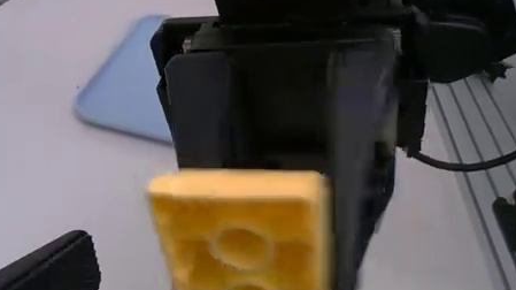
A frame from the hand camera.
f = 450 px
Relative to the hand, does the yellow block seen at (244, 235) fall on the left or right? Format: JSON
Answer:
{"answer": "left"}
